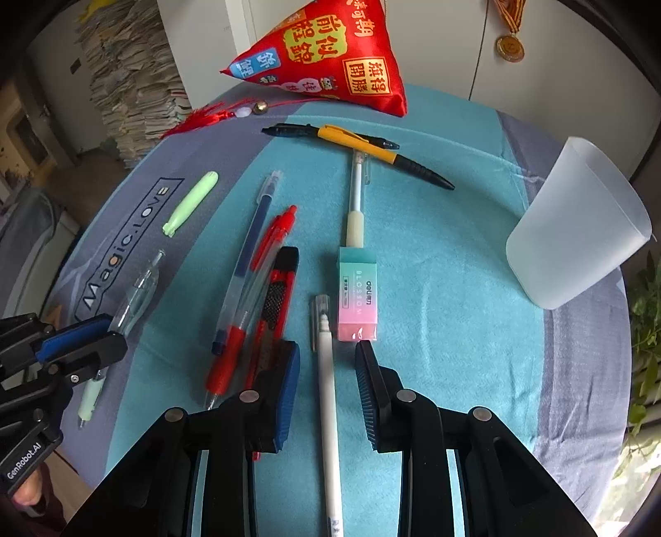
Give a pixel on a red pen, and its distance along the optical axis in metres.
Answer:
[248, 313], 0.135 metres

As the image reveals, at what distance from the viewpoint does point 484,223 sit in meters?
0.162

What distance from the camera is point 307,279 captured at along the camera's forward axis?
148mm

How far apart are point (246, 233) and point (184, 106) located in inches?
37.20

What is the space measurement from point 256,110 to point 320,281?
0.240 m

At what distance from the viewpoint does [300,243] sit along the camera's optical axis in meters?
0.160

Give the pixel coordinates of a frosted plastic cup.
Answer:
[579, 231]

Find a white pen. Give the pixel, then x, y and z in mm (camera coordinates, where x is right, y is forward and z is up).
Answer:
(326, 384), at (-1, 116, -49)

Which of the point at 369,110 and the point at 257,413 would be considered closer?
the point at 257,413

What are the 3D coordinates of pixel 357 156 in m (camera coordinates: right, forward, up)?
(0.024, 0.187, 0.102)

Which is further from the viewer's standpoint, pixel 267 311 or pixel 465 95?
pixel 465 95

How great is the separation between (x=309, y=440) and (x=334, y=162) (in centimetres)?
19.9

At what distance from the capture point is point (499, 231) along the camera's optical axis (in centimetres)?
15.8

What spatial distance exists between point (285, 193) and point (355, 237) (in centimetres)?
7.0

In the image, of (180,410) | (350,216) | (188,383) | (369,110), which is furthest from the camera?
(369,110)

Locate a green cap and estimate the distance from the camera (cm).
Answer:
[189, 203], 17.5 cm

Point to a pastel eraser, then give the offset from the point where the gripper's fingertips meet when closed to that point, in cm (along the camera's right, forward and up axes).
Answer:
(358, 295), offset (1.4, -0.3, 3.0)

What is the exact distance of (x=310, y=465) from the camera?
101 mm

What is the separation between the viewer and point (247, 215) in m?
0.174

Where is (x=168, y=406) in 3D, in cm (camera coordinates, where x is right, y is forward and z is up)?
(-9.3, 11.5, -7.3)

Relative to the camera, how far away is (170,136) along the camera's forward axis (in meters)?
0.251

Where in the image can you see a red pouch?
(331, 57)

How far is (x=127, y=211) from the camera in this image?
7.47 inches
